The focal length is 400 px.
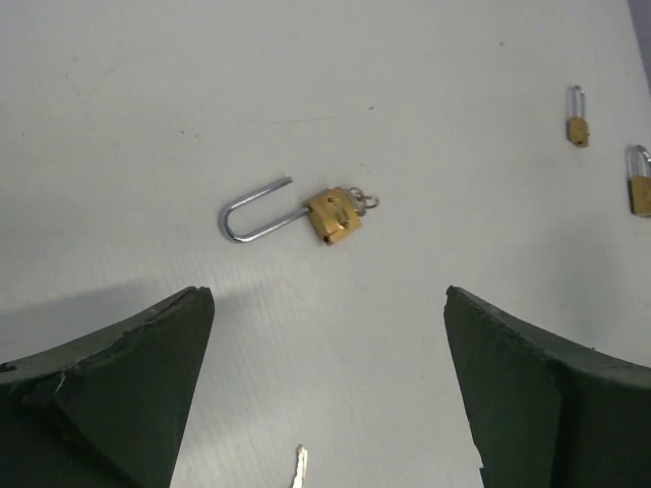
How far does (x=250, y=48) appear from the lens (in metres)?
0.240

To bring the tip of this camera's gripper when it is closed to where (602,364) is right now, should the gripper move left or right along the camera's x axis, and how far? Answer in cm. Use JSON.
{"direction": "right", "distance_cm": 5.5}

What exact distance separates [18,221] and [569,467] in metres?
0.206

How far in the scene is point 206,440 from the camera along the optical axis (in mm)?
198

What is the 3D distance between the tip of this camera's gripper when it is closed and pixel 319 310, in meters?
0.096

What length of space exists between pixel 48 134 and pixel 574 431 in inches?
8.55

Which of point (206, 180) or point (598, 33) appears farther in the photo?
point (598, 33)

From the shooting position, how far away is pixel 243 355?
0.702 ft

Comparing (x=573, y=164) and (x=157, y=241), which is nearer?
(x=157, y=241)

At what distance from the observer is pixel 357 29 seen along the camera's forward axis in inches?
11.39

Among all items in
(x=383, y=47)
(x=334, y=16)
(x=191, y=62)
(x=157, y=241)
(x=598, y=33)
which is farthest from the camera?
(x=598, y=33)

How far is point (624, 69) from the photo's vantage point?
1.860 feet

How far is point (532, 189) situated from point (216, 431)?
1.169ft

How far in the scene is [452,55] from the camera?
34.8 centimetres

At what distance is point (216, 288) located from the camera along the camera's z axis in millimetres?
210

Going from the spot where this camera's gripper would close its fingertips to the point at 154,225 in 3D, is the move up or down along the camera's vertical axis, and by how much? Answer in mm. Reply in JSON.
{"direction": "up", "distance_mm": 29}

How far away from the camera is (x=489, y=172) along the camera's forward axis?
356 mm

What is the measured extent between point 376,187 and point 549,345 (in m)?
0.202

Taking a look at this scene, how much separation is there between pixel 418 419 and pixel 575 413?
0.227 meters

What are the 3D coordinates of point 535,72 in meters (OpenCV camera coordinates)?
(0.226, -0.189, 0.426)

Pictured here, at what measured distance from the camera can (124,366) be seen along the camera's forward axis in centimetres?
8.8

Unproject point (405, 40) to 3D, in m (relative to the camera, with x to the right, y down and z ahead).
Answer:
(0.063, -0.166, 0.316)

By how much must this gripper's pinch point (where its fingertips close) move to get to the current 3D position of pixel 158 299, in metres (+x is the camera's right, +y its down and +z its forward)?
(-0.082, 0.007, 0.045)

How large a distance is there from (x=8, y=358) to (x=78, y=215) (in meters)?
0.065

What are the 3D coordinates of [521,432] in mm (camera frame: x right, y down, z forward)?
(44, 42, 89)

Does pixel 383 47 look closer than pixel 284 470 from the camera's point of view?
No

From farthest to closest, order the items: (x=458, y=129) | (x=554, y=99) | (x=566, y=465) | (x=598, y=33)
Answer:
(x=598, y=33) > (x=554, y=99) > (x=458, y=129) > (x=566, y=465)
